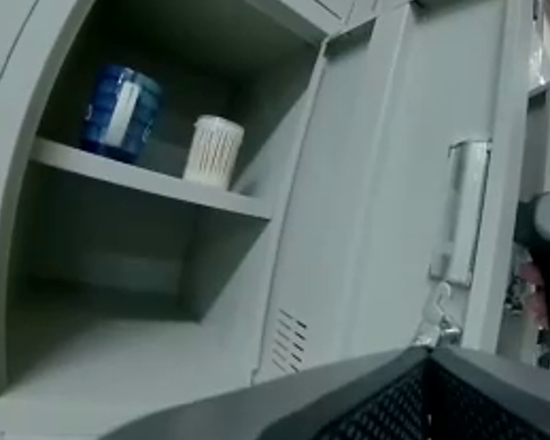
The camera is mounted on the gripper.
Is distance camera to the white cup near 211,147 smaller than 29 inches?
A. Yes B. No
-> A
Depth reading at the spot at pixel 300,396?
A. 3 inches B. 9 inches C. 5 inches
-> A
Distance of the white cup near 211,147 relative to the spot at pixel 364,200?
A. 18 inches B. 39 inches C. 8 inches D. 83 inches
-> C
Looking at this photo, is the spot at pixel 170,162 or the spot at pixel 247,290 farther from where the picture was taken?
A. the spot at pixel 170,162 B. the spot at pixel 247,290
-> A
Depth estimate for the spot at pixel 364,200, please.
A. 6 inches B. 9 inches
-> B
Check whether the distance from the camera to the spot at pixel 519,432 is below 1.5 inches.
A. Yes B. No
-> B
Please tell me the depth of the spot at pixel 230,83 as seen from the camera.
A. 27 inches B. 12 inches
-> A
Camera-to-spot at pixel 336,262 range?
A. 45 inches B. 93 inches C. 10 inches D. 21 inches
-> C
